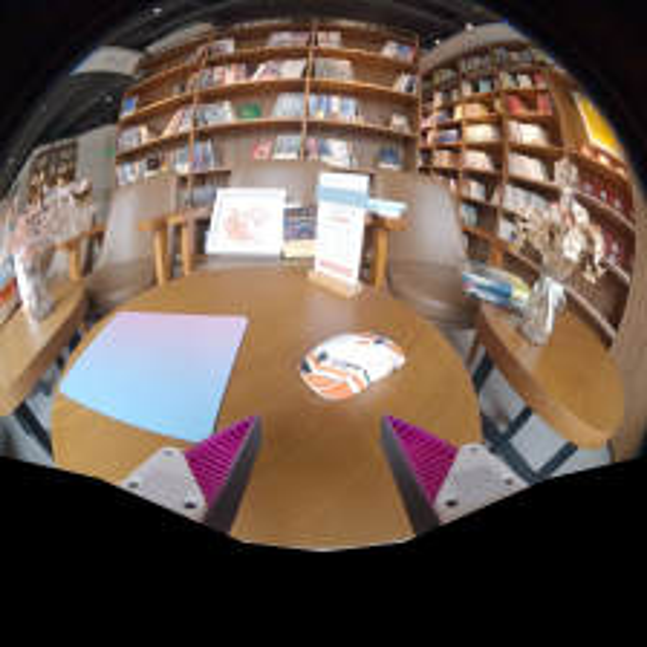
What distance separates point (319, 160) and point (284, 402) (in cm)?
103.9

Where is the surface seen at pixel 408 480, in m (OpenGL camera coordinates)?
(0.037, -0.069, -0.090)

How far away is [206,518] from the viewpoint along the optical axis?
5.7cm

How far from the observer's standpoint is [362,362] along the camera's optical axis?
0.259 metres

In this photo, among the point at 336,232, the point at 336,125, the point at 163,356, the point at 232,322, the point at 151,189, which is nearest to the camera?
the point at 163,356

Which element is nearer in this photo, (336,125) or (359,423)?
(359,423)

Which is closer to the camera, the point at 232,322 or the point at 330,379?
the point at 330,379

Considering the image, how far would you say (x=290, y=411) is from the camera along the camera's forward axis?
0.235m

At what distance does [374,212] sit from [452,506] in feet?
2.507

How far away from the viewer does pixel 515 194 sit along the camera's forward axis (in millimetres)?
1500

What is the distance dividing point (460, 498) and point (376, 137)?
2.256 metres

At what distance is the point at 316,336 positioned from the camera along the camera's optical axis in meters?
0.342

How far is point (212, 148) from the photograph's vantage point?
142.6 centimetres

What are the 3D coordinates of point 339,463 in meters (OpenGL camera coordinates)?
(0.013, -0.120, -0.191)

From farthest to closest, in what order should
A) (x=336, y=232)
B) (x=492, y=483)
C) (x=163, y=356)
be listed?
(x=336, y=232) → (x=163, y=356) → (x=492, y=483)

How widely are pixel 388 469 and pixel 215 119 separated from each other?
2116 millimetres

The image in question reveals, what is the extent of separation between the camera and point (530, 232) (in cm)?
32.2

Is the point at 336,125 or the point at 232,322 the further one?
the point at 336,125

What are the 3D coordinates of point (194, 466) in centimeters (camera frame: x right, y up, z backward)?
(-5.6, -6.3, -8.7)

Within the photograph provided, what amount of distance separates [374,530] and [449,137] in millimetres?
3586

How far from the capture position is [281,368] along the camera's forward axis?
28.4 centimetres

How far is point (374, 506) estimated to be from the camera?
15.6cm

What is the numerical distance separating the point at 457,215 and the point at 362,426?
116.8cm
